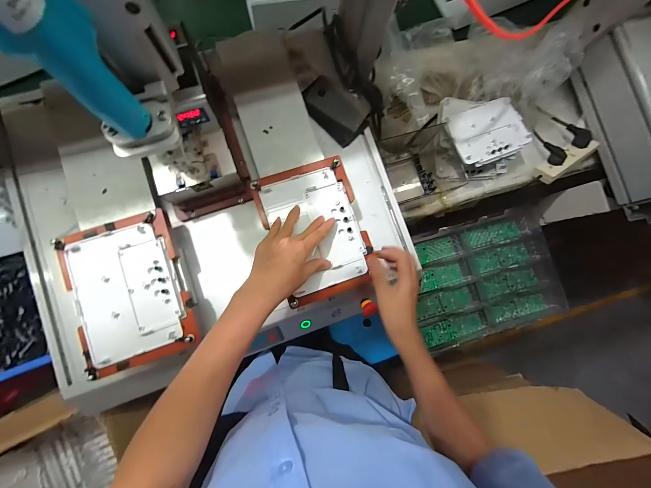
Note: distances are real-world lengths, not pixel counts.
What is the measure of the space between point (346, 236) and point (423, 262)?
1.607ft

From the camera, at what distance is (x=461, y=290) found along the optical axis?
869mm

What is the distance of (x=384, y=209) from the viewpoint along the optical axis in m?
0.53

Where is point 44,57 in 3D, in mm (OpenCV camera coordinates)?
(-172, -114, 167)

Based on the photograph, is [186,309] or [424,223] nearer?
[186,309]

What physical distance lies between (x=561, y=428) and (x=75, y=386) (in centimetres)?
102.7

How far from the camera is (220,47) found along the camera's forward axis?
1.658ft

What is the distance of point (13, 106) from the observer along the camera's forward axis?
1.626ft

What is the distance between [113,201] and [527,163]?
938 millimetres

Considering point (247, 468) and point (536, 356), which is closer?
point (247, 468)

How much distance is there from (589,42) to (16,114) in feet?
3.85

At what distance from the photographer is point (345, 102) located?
21.07 inches

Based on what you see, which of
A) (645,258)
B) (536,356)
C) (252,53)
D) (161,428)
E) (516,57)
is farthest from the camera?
(536,356)

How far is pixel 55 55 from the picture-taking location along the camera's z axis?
0.17 metres

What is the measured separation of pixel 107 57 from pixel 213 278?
33.6 centimetres

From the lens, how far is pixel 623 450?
1.985 ft

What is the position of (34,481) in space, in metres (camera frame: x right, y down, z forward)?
(-0.660, 0.540, 0.623)

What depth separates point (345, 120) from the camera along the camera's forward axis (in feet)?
1.75

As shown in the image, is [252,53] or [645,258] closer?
[252,53]

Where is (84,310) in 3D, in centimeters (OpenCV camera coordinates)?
(-35.6, 9.8, 40.4)

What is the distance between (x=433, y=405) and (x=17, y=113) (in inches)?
32.86

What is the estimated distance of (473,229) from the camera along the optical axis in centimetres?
87.7

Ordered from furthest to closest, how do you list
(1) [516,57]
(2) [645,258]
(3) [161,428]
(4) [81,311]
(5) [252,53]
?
(2) [645,258] → (1) [516,57] → (5) [252,53] → (4) [81,311] → (3) [161,428]
